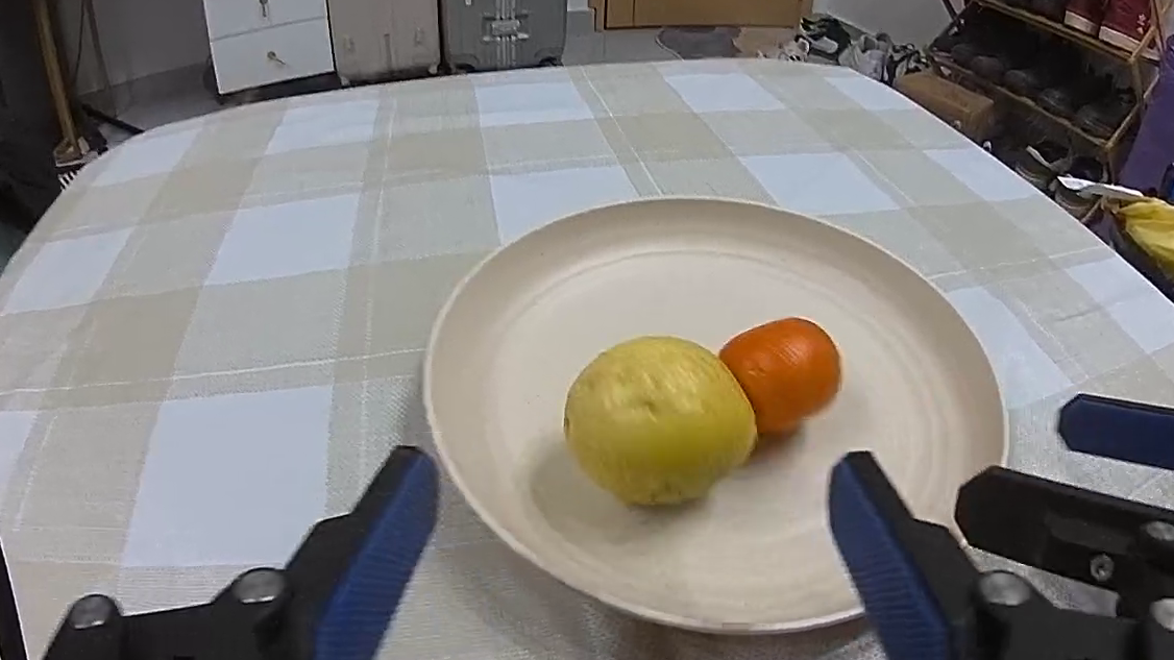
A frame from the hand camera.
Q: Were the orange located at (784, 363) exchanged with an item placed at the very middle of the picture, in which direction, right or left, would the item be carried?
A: right
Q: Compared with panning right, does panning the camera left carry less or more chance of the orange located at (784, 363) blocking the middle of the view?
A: less
